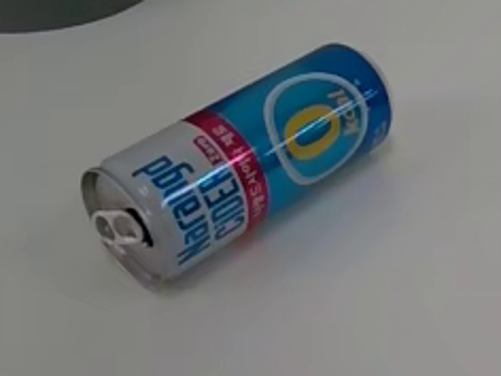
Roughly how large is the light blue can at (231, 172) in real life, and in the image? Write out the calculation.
True size ≈ 13.7 cm
Opposite edges: (102, 240), (387, 91)
Apparent size = √((387 - 102)² + (240 - 91)²) = 322 px
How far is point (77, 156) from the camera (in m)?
0.409
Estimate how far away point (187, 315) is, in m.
0.320
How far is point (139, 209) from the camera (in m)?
0.302
